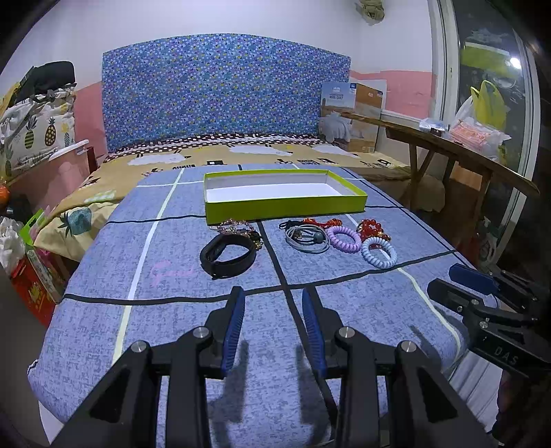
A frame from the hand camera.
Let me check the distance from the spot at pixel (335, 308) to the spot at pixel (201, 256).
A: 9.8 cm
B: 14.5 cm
B
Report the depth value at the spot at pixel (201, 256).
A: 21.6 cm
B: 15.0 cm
A
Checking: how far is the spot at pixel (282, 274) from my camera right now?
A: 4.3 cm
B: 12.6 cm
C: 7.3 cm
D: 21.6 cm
D
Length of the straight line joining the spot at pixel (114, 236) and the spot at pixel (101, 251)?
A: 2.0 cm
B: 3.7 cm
B
